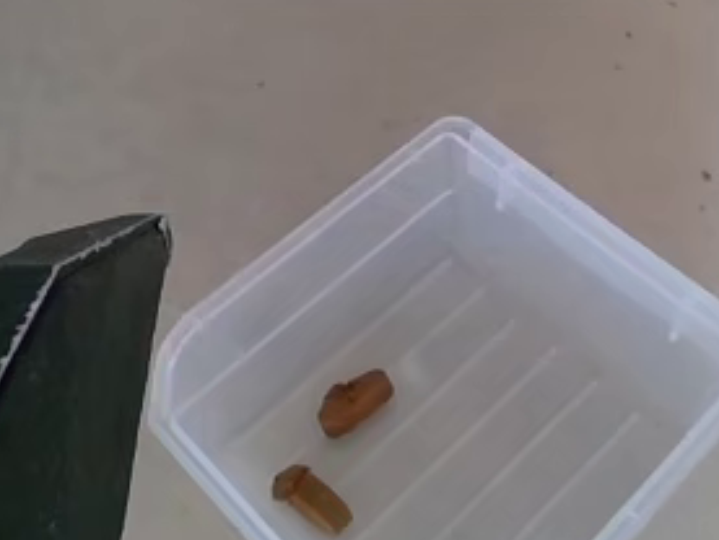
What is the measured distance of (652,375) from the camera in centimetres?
26.5

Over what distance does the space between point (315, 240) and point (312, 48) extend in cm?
10.9

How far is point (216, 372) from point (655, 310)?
10.7 cm

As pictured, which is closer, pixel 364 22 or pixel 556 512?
pixel 556 512

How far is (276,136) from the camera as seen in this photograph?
0.319 metres

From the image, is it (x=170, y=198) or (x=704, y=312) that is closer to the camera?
(x=704, y=312)

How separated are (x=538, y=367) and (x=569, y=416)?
0.016m

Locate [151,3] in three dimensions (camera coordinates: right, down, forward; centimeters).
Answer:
(-7.2, -9.3, 35.2)

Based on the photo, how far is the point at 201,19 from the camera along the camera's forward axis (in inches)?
13.63

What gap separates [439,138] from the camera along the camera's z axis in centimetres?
26.4

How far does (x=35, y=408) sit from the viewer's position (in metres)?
0.072

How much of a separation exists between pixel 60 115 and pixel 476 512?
180 mm

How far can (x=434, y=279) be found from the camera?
0.956 feet

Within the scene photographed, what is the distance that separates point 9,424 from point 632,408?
0.220 m

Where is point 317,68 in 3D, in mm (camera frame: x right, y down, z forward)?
(-13, -66, 331)

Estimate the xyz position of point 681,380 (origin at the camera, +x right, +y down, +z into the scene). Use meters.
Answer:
(0.081, 0.027, 0.258)

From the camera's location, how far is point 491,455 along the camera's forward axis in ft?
0.863

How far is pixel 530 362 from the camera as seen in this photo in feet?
0.906

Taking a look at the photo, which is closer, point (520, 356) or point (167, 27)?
point (520, 356)

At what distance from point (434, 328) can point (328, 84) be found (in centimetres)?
9.3

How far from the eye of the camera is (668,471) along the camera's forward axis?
217mm
